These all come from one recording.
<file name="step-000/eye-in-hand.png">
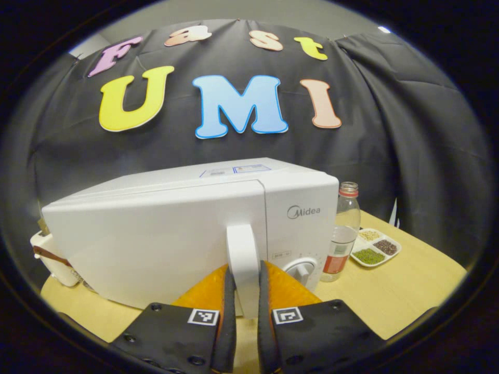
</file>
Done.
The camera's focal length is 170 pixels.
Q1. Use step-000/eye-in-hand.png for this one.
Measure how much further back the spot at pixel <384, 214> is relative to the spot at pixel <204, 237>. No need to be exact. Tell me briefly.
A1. Approximately 67 cm.

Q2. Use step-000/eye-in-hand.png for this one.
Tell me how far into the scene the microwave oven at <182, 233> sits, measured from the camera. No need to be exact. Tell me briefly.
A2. Close to 13 cm.

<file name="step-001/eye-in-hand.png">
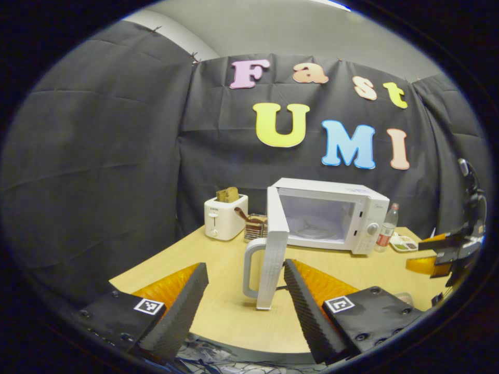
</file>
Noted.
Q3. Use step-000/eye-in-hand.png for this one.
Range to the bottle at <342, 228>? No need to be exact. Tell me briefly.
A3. It's 24 cm away.

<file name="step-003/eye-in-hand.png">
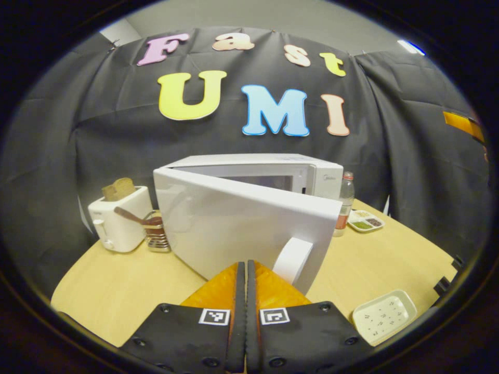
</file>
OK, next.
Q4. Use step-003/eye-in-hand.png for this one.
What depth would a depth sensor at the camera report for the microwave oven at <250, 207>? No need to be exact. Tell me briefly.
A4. Around 17 cm.

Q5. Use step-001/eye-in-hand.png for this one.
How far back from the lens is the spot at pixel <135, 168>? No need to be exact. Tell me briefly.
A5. Roughly 74 cm from the viewpoint.

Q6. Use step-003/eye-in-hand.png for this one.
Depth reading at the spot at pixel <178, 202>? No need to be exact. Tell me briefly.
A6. It's about 28 cm away.

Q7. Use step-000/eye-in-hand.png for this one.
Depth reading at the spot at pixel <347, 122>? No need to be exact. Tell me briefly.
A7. Roughly 66 cm.

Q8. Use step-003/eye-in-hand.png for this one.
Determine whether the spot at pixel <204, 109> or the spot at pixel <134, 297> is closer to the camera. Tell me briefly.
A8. The spot at pixel <134, 297> sits closer.

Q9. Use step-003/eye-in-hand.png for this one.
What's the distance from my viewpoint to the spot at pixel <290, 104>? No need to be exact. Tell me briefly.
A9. Close to 77 cm.

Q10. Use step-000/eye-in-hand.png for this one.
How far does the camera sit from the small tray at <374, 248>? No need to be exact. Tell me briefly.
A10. It's roughly 34 cm from the lens.

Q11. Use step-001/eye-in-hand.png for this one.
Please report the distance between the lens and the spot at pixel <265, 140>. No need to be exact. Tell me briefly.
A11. Depth: 100 cm.

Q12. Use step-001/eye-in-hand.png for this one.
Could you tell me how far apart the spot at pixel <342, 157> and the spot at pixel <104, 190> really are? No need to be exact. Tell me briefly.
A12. approx 132 cm

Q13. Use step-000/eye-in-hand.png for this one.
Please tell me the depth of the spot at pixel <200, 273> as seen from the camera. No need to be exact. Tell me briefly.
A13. It's about 15 cm away.

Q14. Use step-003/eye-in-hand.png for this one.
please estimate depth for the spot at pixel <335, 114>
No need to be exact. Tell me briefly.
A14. Around 81 cm.

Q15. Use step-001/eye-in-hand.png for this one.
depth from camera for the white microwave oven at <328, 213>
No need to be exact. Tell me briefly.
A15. 68 cm from the camera.

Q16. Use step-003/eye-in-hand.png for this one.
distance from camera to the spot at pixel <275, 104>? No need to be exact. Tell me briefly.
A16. Approximately 76 cm.

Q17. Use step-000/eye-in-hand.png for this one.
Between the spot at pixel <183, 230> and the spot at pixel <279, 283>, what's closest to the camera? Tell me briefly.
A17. The spot at pixel <279, 283> is closer to the camera.

